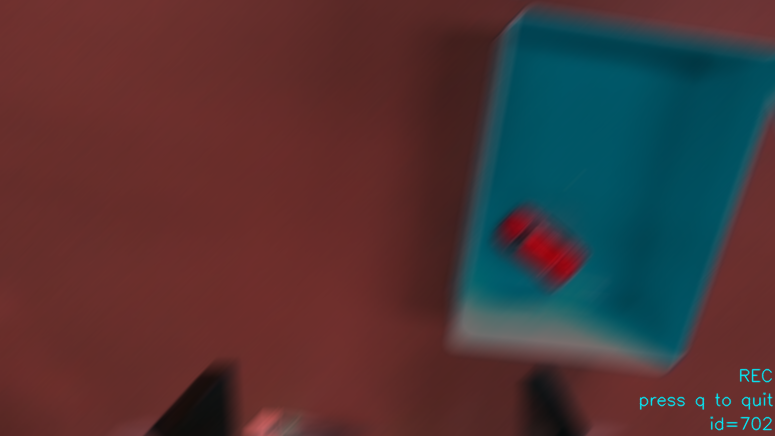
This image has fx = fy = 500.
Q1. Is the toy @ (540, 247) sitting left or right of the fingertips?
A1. right

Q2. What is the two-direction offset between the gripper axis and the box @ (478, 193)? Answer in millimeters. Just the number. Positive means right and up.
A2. [+65, +38]

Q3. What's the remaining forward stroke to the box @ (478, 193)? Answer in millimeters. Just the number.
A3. 247

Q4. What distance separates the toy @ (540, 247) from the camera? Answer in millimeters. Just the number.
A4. 449

